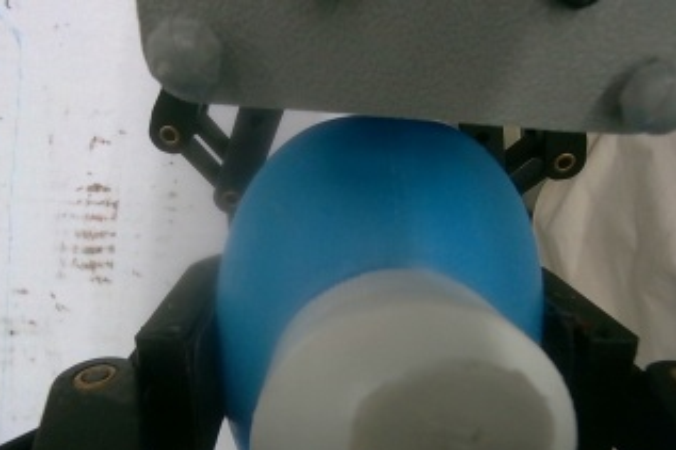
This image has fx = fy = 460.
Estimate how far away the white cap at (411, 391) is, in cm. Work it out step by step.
Actual size ≈ 3.6 cm
Edges: (263, 391), (566, 391)
Size in pixels = 566 - 263 = 303 px
Distance = focal length · actual size / size in pixels = 460 · 3.6 / 303 = 5.5 cm
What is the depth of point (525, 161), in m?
0.189
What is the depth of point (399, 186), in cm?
7.5
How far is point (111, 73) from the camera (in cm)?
32.5
